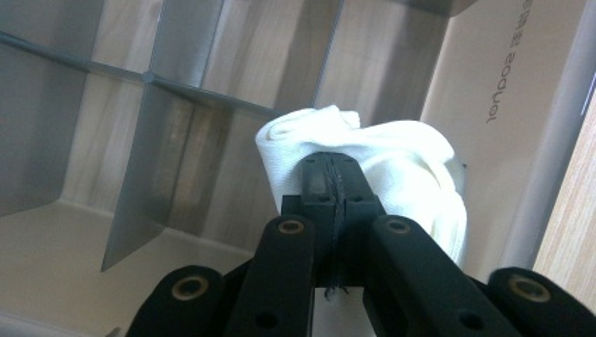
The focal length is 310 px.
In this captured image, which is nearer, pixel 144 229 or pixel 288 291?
pixel 288 291

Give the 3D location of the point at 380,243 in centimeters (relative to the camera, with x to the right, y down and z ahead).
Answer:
(1.8, 1.7, 6.8)

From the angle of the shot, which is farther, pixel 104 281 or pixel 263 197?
pixel 263 197

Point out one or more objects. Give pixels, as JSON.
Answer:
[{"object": "white cloth", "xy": [401, 159]}]

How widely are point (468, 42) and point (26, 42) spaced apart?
0.180m

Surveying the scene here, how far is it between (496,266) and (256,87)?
12.6cm

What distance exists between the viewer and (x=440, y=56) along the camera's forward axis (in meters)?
0.152

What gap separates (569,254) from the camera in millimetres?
160

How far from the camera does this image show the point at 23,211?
0.141m

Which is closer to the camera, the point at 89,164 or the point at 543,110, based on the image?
the point at 543,110

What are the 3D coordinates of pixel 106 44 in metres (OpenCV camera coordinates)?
(-0.100, -0.065, 0.157)

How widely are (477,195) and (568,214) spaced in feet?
0.341

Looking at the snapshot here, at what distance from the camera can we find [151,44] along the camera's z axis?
0.514ft

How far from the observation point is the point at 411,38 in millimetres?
153

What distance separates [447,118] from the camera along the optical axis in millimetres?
133

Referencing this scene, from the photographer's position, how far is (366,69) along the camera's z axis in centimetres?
15.4

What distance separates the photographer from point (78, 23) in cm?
14.6

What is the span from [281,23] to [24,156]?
13.5 centimetres
